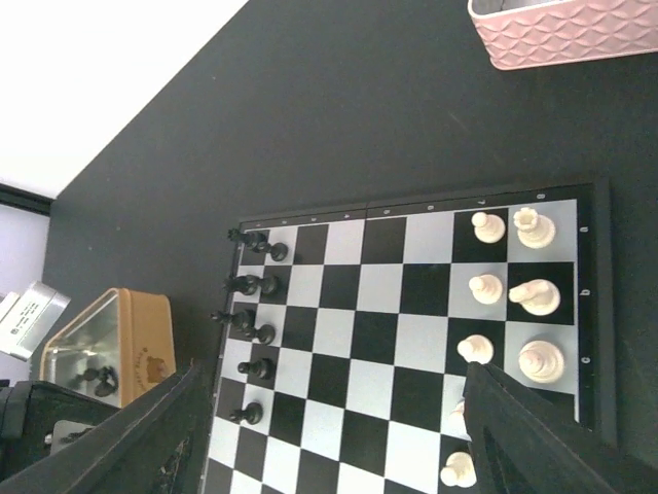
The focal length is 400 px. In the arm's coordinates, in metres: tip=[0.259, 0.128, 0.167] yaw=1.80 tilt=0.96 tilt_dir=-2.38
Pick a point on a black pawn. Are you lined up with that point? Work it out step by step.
Black pawn: pixel (252, 414)
Going straight down, the gripper lands at: (501, 386)
Offset right in the picture ~ -0.177 m
Offset up in the picture ~ -0.019 m
Picture right, in the arm's axes = (cos(yaw), sin(yaw)) = (cos(1.80), sin(1.80)) = (-0.227, 0.974)
Picture up, in the arm's axes = (-sin(yaw), cos(yaw)) = (-0.974, -0.227)
Move = offset right * picture right + offset up * picture up = -0.177 * (-0.227, 0.974) + (-0.019) * (-0.974, -0.227) = (0.059, -0.168) m
Goal = tip + move = (0.259, 0.128) + (0.059, -0.168) = (0.318, -0.040) m
Length of the move = sqrt(0.059**2 + (-0.168)**2) = 0.178 m
Lined up (within 0.02 m)? 0.178 >= 0.02, so no
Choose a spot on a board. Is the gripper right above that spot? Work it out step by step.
Board: pixel (371, 311)
Going straight down, the gripper lands at: (501, 386)
Offset right in the picture ~ -0.075 m
Offset up in the picture ~ 0.046 m
Picture right, in the arm's axes = (cos(yaw), sin(yaw)) = (cos(1.80), sin(1.80)) = (-0.227, 0.974)
Picture up, in the arm's axes = (-sin(yaw), cos(yaw)) = (-0.974, -0.227)
Move = offset right * picture right + offset up * picture up = -0.075 * (-0.227, 0.974) + 0.046 * (-0.974, -0.227) = (-0.028, -0.083) m
Goal = tip + move = (0.259, 0.128) + (-0.028, -0.083) = (0.231, 0.045) m
Length of the move = sqrt((-0.028)**2 + (-0.083)**2) = 0.088 m
Lined up (within 0.02 m)? 0.088 >= 0.02, so no
